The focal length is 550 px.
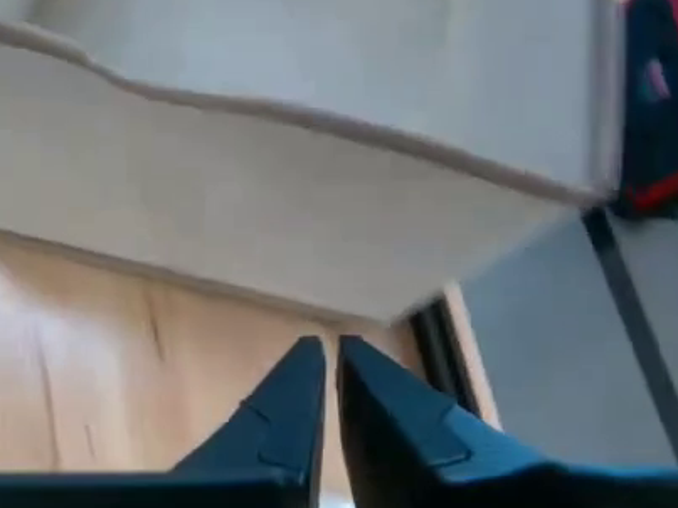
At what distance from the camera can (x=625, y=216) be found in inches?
58.77

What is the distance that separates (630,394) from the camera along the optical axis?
1.372m

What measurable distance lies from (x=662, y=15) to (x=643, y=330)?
0.740m

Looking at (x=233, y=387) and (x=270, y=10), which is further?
(x=270, y=10)

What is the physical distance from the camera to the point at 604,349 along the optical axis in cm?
139.0

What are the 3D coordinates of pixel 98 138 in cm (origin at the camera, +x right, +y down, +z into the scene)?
(-9.1, -4.3, 19.7)

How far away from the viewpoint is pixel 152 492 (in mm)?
32

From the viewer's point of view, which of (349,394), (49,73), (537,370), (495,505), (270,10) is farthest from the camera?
(537,370)

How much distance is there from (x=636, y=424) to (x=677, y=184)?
1.861 ft

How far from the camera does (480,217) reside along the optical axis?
216mm

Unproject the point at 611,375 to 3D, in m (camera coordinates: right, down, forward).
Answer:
(0.652, 0.295, 1.372)

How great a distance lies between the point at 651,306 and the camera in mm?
1466

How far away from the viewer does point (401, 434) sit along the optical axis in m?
0.066

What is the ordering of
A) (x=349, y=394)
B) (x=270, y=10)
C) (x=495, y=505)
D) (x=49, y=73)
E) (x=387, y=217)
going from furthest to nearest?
(x=270, y=10) → (x=387, y=217) → (x=49, y=73) → (x=349, y=394) → (x=495, y=505)

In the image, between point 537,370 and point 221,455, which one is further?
point 537,370

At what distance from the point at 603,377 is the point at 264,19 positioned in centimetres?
127.1

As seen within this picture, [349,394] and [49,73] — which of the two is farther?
[49,73]

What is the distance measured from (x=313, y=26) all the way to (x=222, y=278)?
211 mm

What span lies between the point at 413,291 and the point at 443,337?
3.05 inches

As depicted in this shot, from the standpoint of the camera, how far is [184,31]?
1.273ft

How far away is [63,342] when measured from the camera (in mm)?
307

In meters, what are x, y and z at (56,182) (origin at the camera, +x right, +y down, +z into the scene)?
(-0.129, -0.033, 0.237)
